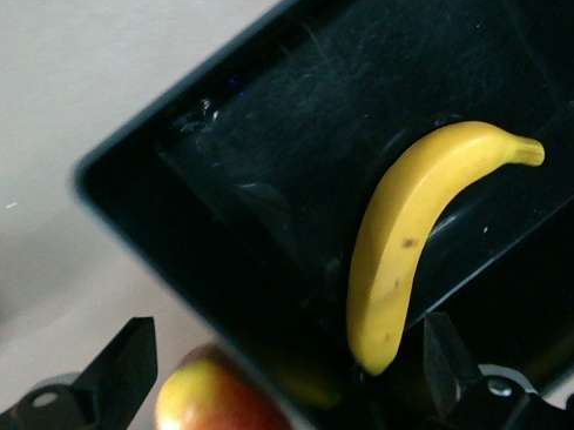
### What lateral and vertical jog brings the TCP onto the line toward the banana at (460, 153)?
a: right 0.093 m, then up 0.052 m
b: left 0.093 m, then up 0.052 m
c: left 0.093 m, then down 0.052 m
d: right 0.093 m, then down 0.052 m
a

### Relative move from jaws to the apple at (207, 395)?
a: right 0.060 m, then up 0.095 m, then forward 0.104 m
b: left 0.060 m, then down 0.095 m, then forward 0.104 m
c: left 0.060 m, then up 0.095 m, then forward 0.104 m
d: right 0.060 m, then down 0.095 m, then forward 0.104 m
b

### how far do the fingers have to go forward to get to the banana at (460, 153)
a: 0.062 m
b: 0.113 m
b

